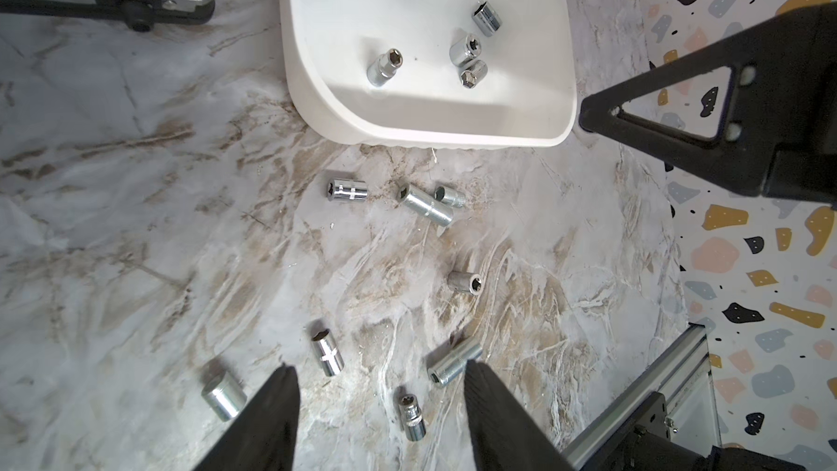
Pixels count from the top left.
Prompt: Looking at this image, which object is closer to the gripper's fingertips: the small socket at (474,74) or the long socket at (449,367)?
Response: the long socket

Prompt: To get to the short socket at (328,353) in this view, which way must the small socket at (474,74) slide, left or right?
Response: left

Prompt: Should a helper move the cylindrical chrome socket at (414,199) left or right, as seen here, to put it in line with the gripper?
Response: left

